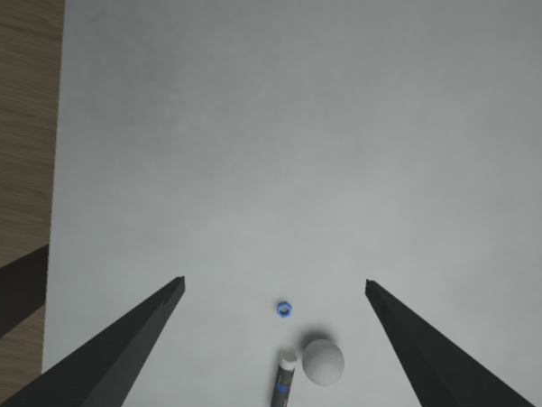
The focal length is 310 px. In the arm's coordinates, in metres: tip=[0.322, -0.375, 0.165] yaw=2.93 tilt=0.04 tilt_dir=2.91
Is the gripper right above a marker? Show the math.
Marker: pixel (282, 387)
Spot straight below the gripper: (271, 222)
Gap right in the picture ≈ 0.013 m
Gap up in the picture ≈ -0.163 m
Picture right, in the arm's axes = (cos(yaw), sin(yaw)) = (cos(2.93), sin(2.93)) = (-0.978, 0.210)
Picture up, in the arm's axes = (-sin(yaw), cos(yaw)) = (-0.210, -0.978)
Move = gap right * picture right + gap up * picture up = 0.013 * (-0.978, 0.210) + (-0.163) * (-0.210, -0.978) = (0.022, 0.162) m
Target = tip + move = (0.322, -0.375) + (0.022, 0.162) = (0.344, -0.213) m
Length of the move = sqrt(0.022^2 + 0.162^2) = 0.163 m
Lined up (within 0.02 m)? 0.163 >= 0.02, so no
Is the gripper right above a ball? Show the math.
Ball: pixel (323, 362)
Spot straight below the gripper: (271, 222)
Gap right in the picture ≈ 0.048 m
Gap up in the picture ≈ -0.118 m
Picture right, in the arm's axes = (cos(yaw), sin(yaw)) = (cos(2.93), sin(2.93)) = (-0.978, 0.210)
Picture up, in the arm's axes = (-sin(yaw), cos(yaw)) = (-0.210, -0.978)
Move = gap right * picture right + gap up * picture up = 0.048 * (-0.978, 0.210) + (-0.118) * (-0.210, -0.978) = (-0.022, 0.125) m
Target = tip + move = (0.322, -0.375) + (-0.022, 0.125) = (0.300, -0.250) m
Length of the move = sqrt((-0.022)^2 + 0.125^2) = 0.127 m
Lined up (within 0.02 m)? 0.127 >= 0.02, so no
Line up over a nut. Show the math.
Nut: pixel (284, 313)
Spot straight below the gripper: (271, 222)
Gap right in the picture ≈ 0.014 m
Gap up in the picture ≈ -0.089 m
Picture right, in the arm's axes = (cos(yaw), sin(yaw)) = (cos(2.93), sin(2.93)) = (-0.978, 0.210)
Picture up, in the arm's axes = (-sin(yaw), cos(yaw)) = (-0.210, -0.978)
Move = gap right * picture right + gap up * picture up = 0.014 * (-0.978, 0.210) + (-0.089) * (-0.210, -0.978) = (0.005, 0.090) m
Target = tip + move = (0.322, -0.375) + (0.005, 0.090) = (0.327, -0.285) m
Length of the move = sqrt(0.005^2 + 0.090^2) = 0.090 m
Already lined up (within 0.02 m)? 0.090 >= 0.02, so no
